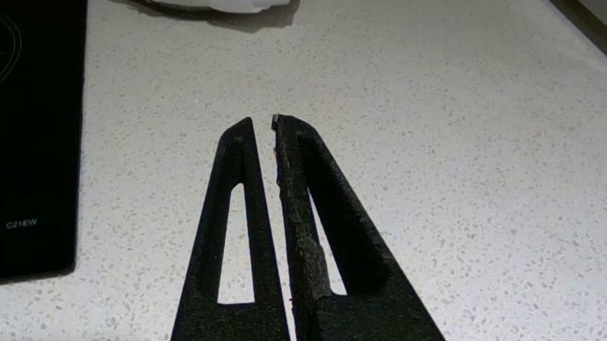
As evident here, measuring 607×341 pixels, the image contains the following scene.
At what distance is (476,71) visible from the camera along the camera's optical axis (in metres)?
0.513

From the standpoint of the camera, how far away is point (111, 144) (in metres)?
0.423

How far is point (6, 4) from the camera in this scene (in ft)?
1.761

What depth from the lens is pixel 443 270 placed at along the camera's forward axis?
37.4 centimetres

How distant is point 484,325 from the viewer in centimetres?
35.1

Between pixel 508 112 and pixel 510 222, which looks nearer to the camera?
pixel 510 222

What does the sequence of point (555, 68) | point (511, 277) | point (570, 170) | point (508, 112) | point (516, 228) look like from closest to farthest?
point (511, 277) < point (516, 228) < point (570, 170) < point (508, 112) < point (555, 68)

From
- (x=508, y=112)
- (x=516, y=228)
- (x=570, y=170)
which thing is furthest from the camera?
(x=508, y=112)

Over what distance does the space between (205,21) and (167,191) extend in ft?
0.715

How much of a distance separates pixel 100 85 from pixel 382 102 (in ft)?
0.807

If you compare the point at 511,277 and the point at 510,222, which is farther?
the point at 510,222

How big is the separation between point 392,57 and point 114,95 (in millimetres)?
254

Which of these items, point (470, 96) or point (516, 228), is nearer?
point (516, 228)

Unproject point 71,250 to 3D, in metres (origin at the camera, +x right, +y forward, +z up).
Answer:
(-0.154, 0.352, -0.053)

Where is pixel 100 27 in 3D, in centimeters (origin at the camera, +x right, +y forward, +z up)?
(-20.3, 52.5, 14.2)

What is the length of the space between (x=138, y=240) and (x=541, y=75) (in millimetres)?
377

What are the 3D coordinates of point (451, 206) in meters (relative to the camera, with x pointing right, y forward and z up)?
(0.102, 0.409, -0.025)

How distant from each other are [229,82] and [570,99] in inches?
11.35

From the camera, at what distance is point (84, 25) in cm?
52.0

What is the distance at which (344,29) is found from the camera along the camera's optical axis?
544 millimetres

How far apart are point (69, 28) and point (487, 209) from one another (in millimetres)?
409

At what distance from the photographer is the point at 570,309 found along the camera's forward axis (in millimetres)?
363

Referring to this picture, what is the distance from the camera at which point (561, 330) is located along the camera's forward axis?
0.353m
